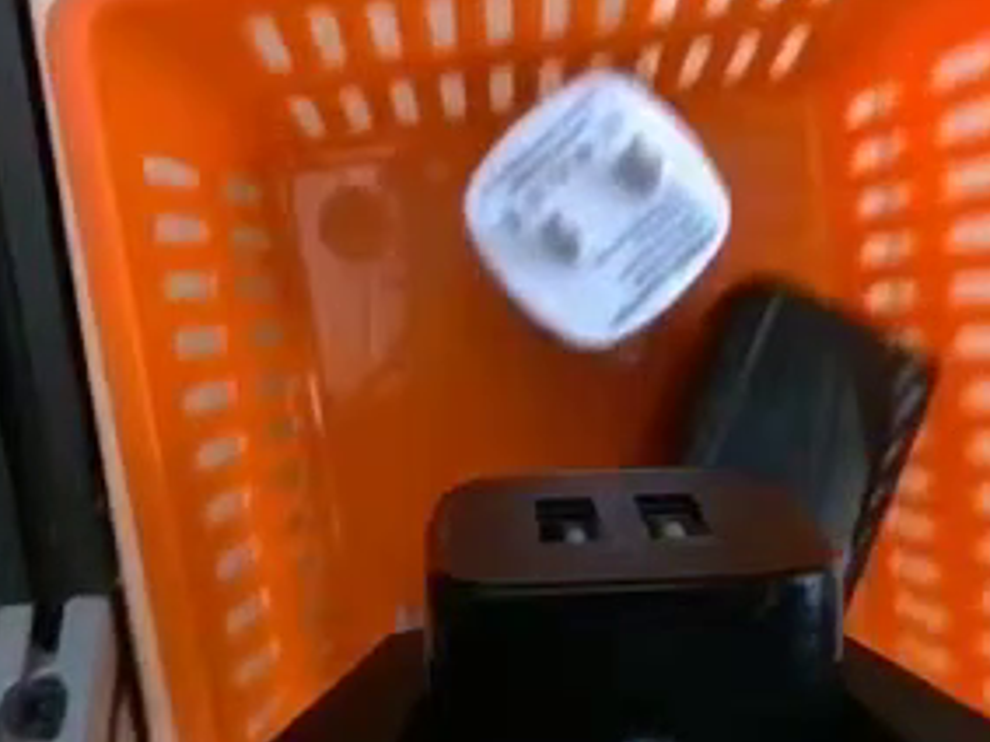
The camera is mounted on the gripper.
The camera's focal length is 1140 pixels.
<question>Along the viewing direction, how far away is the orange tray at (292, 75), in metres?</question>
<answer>0.150 m</answer>
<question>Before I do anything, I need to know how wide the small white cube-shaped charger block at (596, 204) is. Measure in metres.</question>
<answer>0.031 m</answer>
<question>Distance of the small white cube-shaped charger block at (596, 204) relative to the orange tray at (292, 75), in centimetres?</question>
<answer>4.4 cm</answer>
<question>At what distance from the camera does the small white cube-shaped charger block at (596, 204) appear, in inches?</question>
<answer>5.8 in</answer>
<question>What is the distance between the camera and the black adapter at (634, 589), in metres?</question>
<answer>0.084 m</answer>
